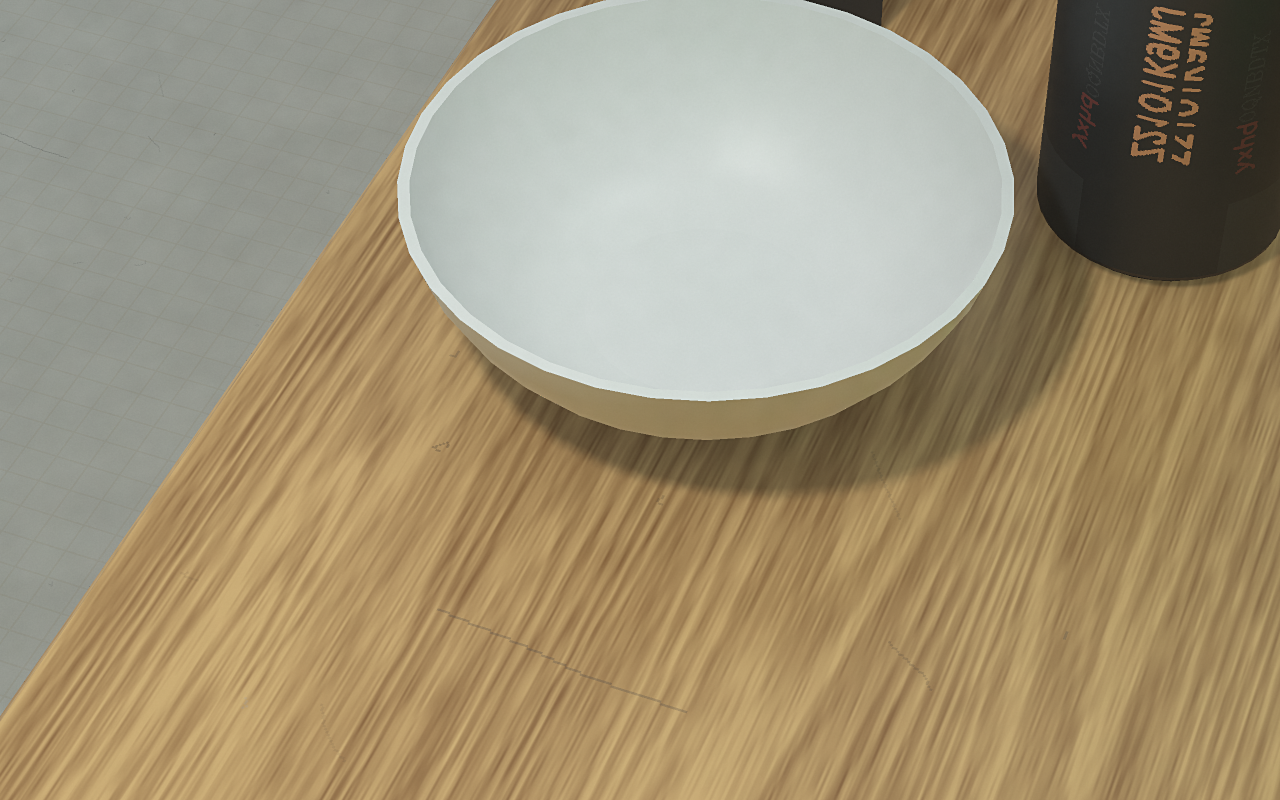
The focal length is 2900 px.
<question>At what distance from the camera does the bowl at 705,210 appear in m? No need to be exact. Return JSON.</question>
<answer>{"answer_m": 0.77}</answer>
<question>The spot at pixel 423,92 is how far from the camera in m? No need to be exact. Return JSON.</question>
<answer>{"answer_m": 1.78}</answer>
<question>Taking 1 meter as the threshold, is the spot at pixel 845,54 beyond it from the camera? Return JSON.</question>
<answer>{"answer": false}</answer>
